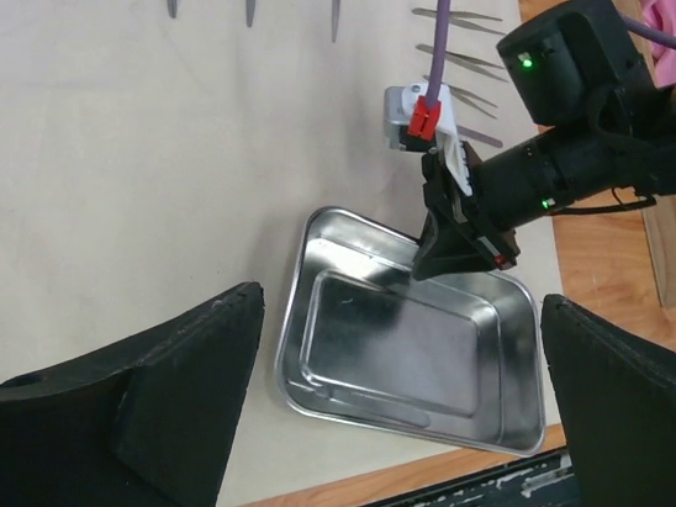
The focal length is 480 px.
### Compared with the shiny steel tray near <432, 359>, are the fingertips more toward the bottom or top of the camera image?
top

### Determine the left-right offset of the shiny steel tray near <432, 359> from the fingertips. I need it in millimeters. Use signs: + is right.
+25

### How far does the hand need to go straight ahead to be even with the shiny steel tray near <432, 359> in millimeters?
117

